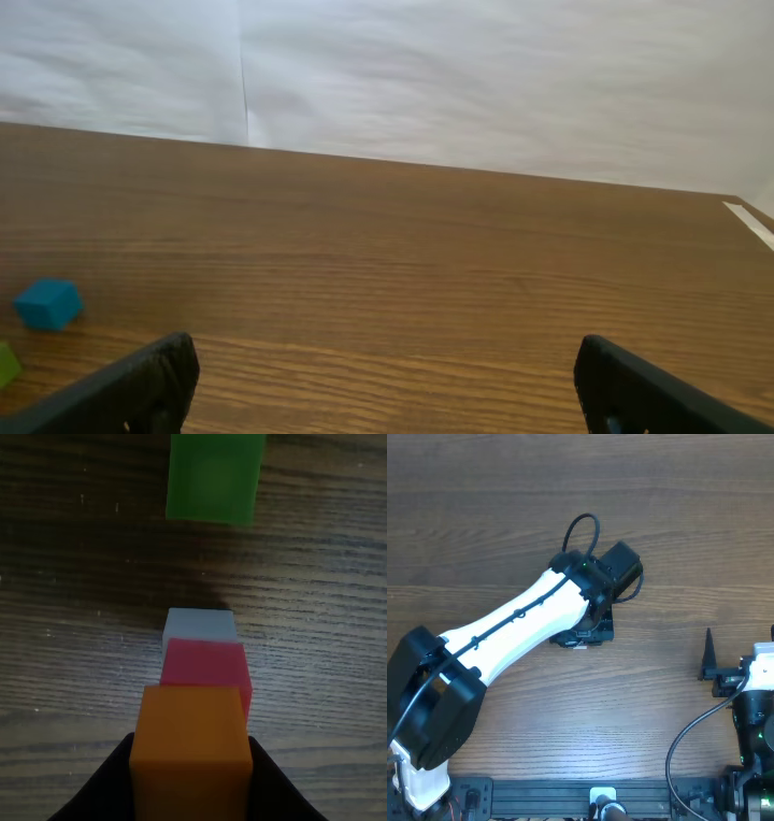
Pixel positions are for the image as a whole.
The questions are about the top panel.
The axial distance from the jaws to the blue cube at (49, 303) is 0.15 m.
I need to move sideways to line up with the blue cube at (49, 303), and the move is 0.25 m to the left.
